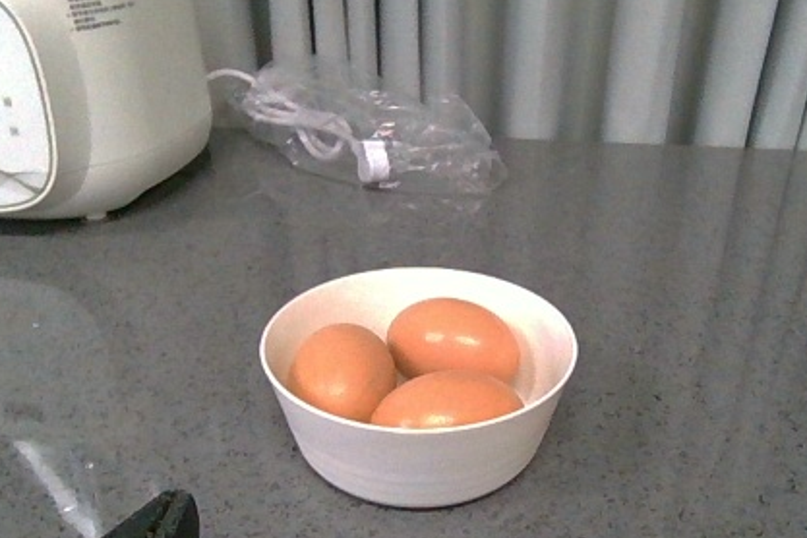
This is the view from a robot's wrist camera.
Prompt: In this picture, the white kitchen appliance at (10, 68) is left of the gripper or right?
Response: Left.

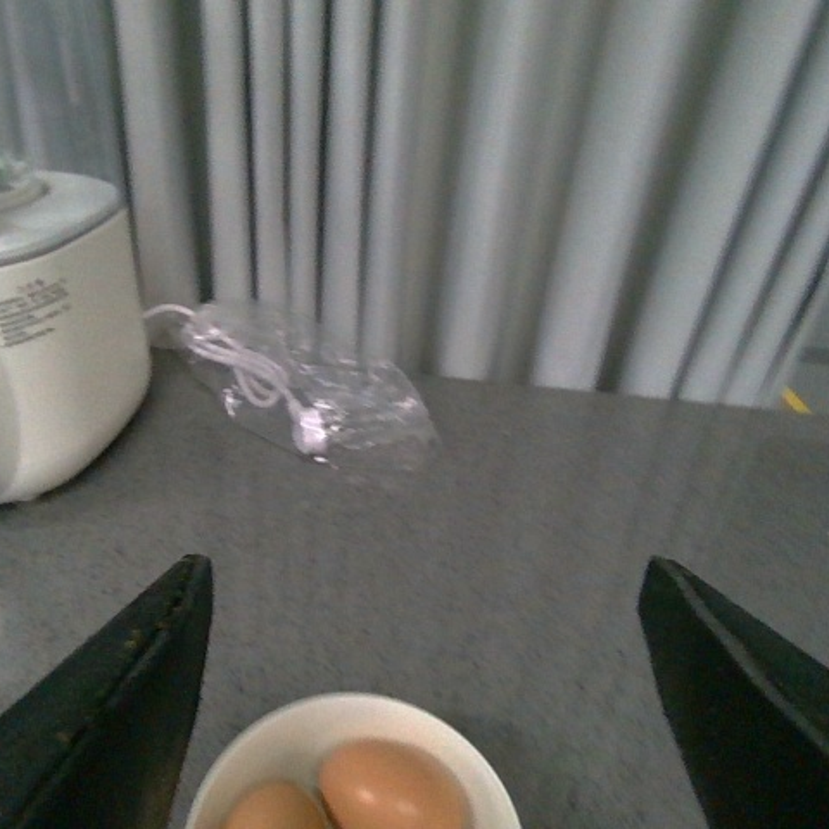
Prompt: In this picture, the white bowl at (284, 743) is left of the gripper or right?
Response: Left.

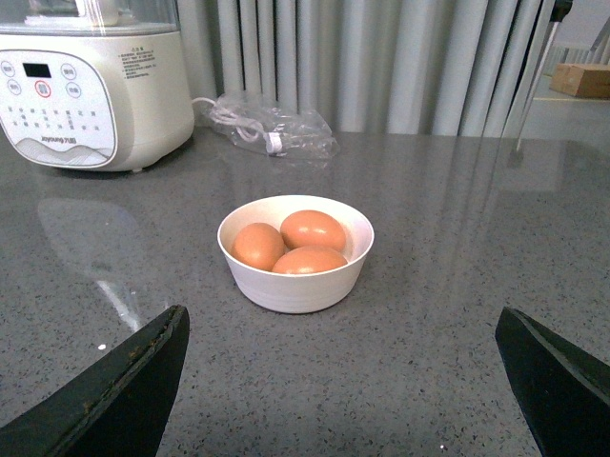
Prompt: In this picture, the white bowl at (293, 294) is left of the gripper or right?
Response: Left.

